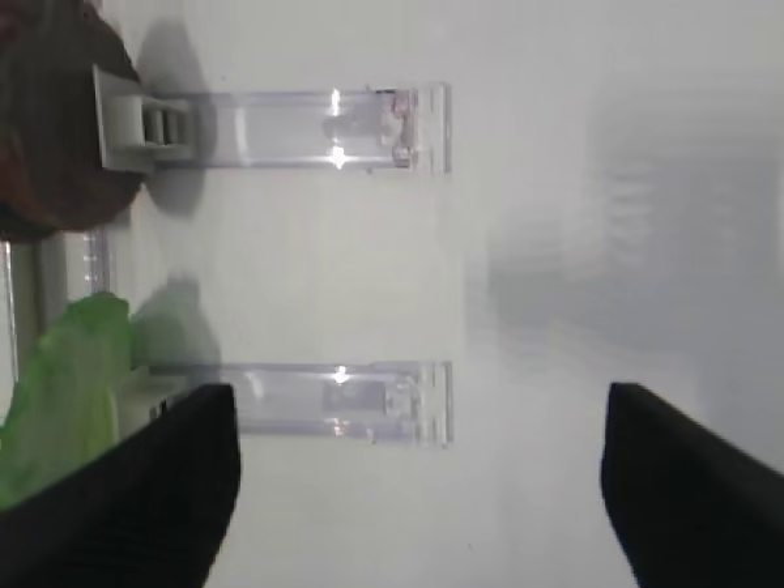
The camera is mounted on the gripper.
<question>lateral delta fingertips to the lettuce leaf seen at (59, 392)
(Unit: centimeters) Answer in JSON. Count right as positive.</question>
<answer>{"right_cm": -13.5}</answer>
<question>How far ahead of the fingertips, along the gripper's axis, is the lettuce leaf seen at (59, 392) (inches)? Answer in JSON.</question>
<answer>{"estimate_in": 4.2}</answer>
